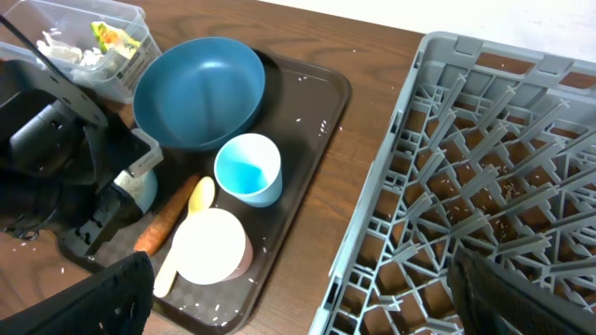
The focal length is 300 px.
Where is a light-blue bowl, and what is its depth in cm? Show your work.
Pixel: (199, 91)
Endpoints: (135, 93), (263, 93)
Size in the image = 263 − 135 = 128 px
True size ≈ 19.6 cm
Depth = focal length × true size / size in the image = 300 × 19.6 / 128 = 45.9 cm
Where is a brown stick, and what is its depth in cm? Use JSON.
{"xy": [152, 238], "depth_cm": 38.0}
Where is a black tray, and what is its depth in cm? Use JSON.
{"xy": [307, 89], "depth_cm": 47.7}
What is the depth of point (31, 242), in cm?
42.6
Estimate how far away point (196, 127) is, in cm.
47.0
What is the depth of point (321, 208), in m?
0.400
